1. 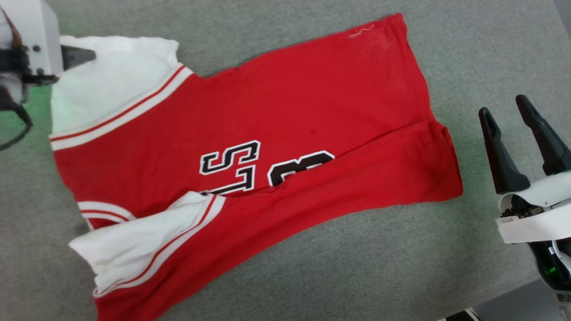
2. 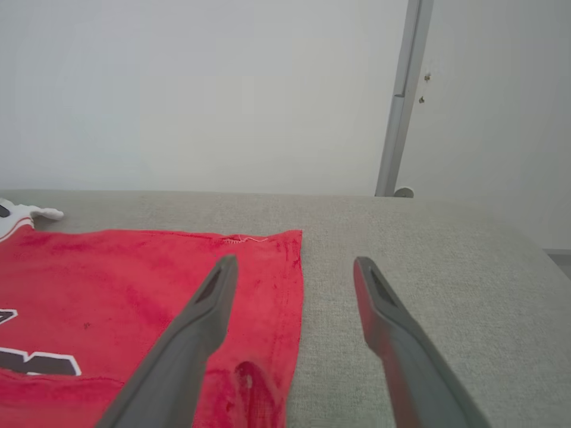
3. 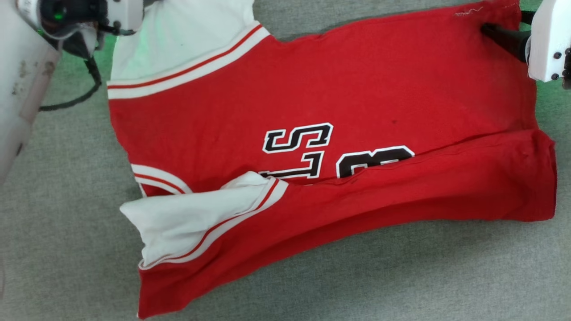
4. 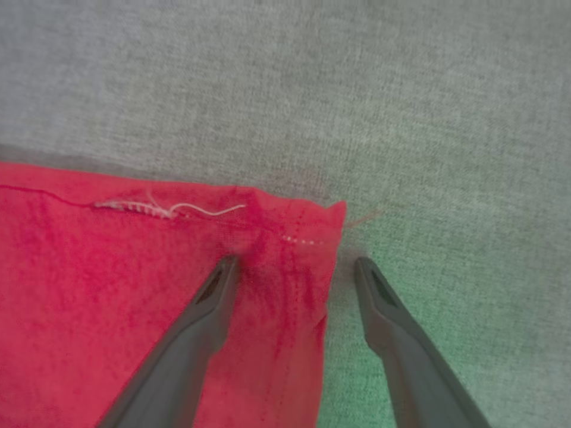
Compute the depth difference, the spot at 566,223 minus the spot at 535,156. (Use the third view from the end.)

89 millimetres.

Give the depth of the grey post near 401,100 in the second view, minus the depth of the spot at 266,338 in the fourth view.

406 millimetres.

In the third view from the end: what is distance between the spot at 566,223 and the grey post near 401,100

525 millimetres.

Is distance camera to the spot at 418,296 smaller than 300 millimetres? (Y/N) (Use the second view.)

Y.

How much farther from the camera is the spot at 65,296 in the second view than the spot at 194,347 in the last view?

177 millimetres.

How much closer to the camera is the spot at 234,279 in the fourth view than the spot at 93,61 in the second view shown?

386 millimetres.

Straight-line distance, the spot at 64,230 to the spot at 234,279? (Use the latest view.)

59 millimetres.

